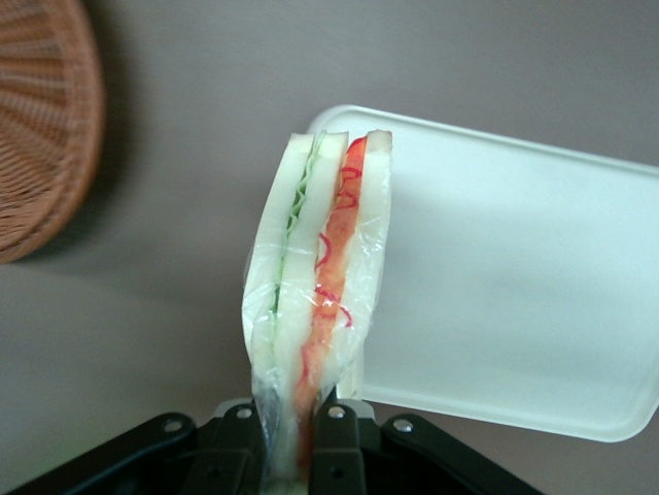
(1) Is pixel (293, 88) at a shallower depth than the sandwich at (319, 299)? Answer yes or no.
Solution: no
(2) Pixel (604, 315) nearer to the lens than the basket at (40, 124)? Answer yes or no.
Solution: no
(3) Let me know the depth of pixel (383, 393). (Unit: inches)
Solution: 15.7in
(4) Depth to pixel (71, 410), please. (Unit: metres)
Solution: 0.422m
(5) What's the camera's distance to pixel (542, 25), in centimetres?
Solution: 29.1cm
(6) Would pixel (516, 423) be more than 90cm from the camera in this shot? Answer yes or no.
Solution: no
